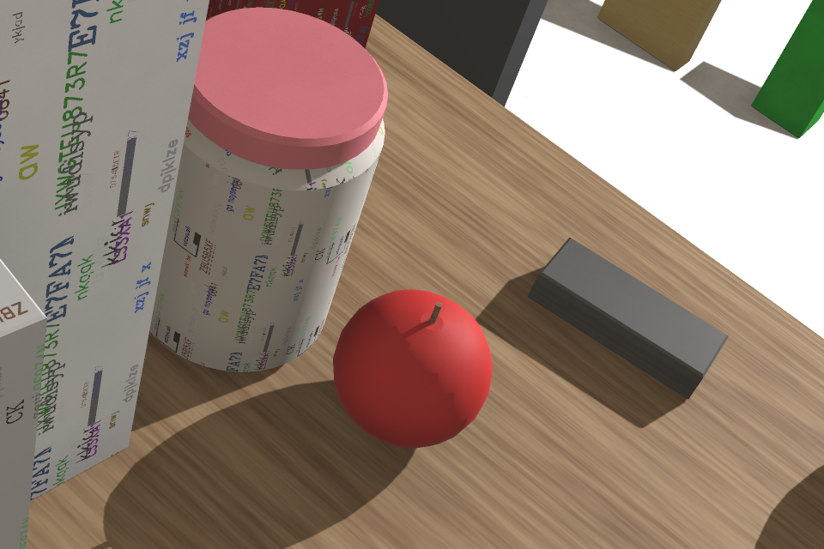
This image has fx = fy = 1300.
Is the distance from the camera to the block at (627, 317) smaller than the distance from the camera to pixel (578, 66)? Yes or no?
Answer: yes
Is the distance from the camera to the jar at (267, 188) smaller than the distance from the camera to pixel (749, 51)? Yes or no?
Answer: yes
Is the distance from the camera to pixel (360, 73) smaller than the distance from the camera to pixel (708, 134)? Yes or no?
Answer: yes
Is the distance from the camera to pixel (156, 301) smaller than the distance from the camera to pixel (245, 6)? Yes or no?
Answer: yes
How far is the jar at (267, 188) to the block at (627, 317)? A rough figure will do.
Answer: 211 millimeters
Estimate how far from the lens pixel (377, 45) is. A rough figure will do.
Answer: 718 millimeters
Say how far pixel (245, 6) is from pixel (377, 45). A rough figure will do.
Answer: 105 millimeters
